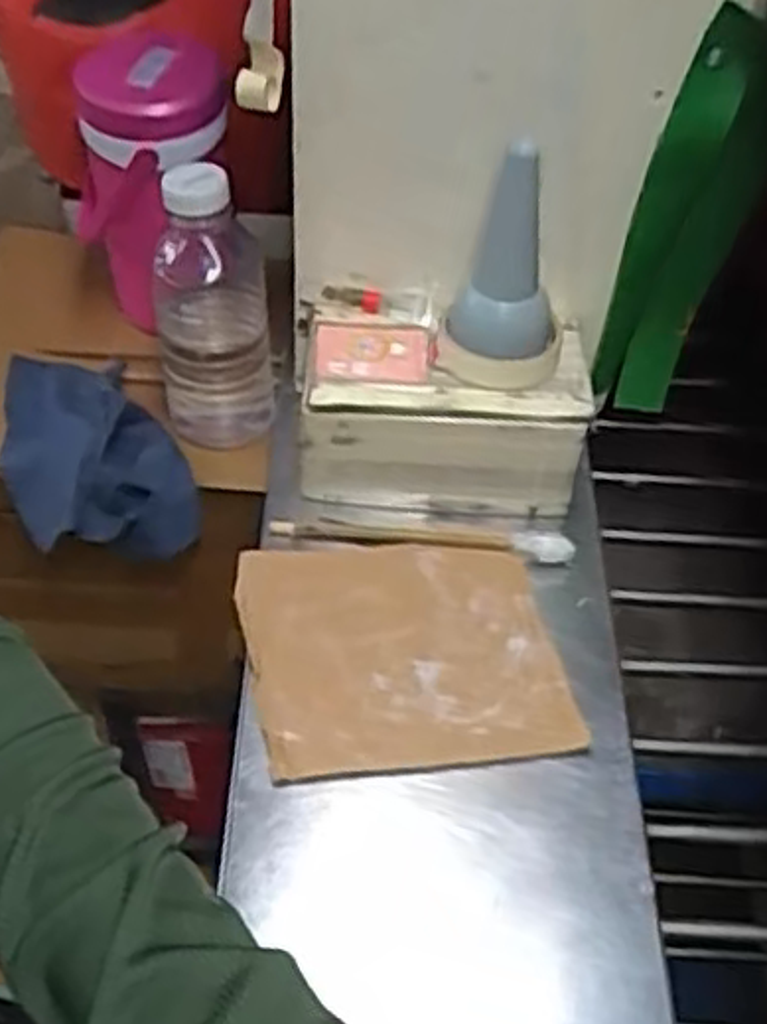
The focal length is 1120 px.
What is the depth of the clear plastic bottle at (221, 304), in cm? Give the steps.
Endpoints: (200, 161), (221, 448)
True span ≈ 22.7 cm
Apparent span = √((221 − 200)² + (448 − 161)²) = 288 px
Distance = focal length × true span ÷ apparent span = 1120 × 22.7 ÷ 288 = 88.3 cm
